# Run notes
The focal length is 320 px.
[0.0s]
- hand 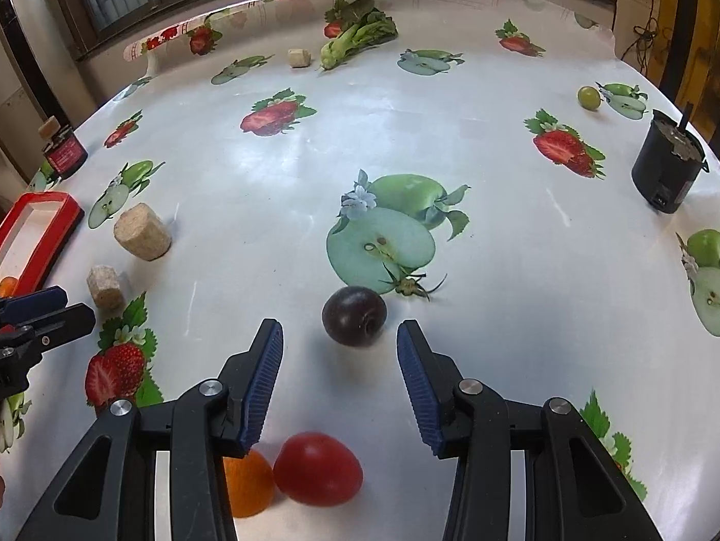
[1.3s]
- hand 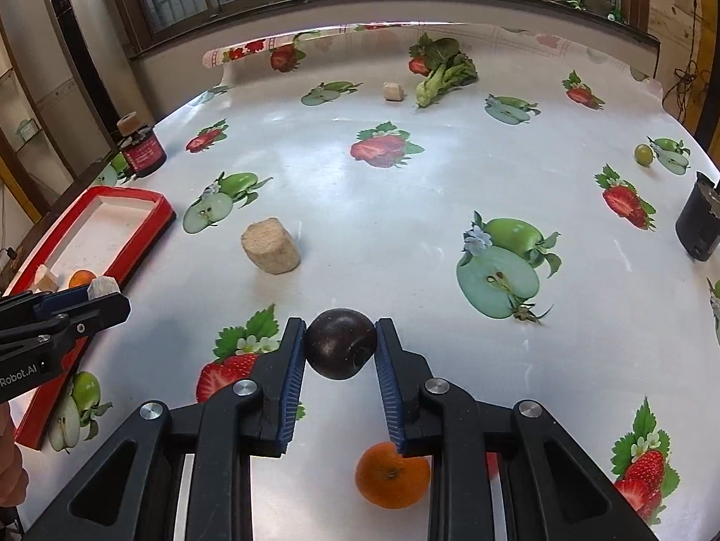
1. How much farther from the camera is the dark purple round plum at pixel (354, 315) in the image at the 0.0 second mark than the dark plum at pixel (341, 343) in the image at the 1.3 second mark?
2.5cm
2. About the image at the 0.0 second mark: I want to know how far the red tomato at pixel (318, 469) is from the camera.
~9.2cm
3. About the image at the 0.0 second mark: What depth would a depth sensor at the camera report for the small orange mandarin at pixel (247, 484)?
~9.1cm
